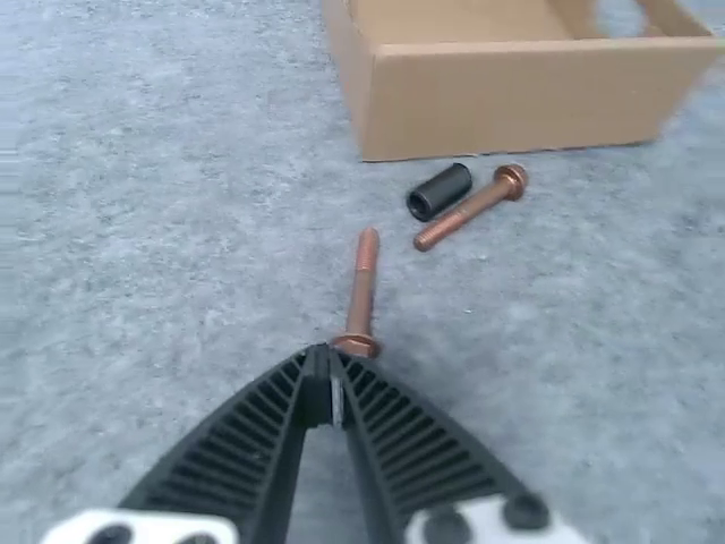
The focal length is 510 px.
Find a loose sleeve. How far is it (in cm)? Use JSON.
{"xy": [438, 190], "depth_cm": 25.8}
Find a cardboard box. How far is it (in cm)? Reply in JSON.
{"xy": [510, 95], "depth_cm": 26.5}
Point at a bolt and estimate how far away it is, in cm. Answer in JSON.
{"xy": [363, 289], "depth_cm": 22.6}
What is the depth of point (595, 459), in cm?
20.3
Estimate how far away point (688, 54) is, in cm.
26.3
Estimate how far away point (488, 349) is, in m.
0.226
